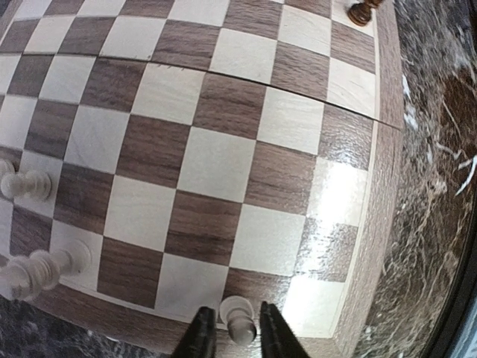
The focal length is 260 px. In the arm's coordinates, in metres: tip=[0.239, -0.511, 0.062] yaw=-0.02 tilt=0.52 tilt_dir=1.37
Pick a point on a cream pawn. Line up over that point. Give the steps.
Cream pawn: at (240, 319)
Where the gripper would land: (237, 313)
Offset right in the picture: about 0.002 m
Offset up in the picture: about -0.003 m
Picture right, in the arm's axes = (cos(yaw), sin(yaw)) = (cos(-0.02), sin(-0.02)) = (1.000, -0.020)
Picture up, in the arm's axes = (-sin(yaw), cos(yaw)) = (0.020, 1.000)
Move = offset right * picture right + offset up * picture up = 0.002 * (1.000, -0.020) + (-0.003) * (0.020, 1.000) = (0.002, -0.003) m
Target = tip + move = (0.239, -0.511) + (0.002, -0.003) = (0.241, -0.514) m
Length of the move = sqrt(0.002^2 + (-0.003)^2) = 0.004 m
Already lined up (within 0.02 m)? 0.004 < 0.02, so yes
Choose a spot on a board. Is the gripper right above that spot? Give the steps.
Board: at (216, 156)
Where the gripper would land: (237, 313)
Offset right in the picture: about -0.006 m
Offset up in the picture: about 0.066 m
Picture right, in the arm's axes = (cos(yaw), sin(yaw)) = (cos(-0.02), sin(-0.02)) = (1.000, -0.020)
Picture up, in the arm's axes = (-sin(yaw), cos(yaw)) = (0.020, 1.000)
Move = offset right * picture right + offset up * picture up = -0.006 * (1.000, -0.020) + 0.066 * (0.020, 1.000) = (-0.005, 0.066) m
Target = tip + move = (0.239, -0.511) + (-0.005, 0.066) = (0.234, -0.445) m
Length of the move = sqrt((-0.005)^2 + 0.066^2) = 0.066 m
Lined up (within 0.02 m)? 0.066 >= 0.02, so no
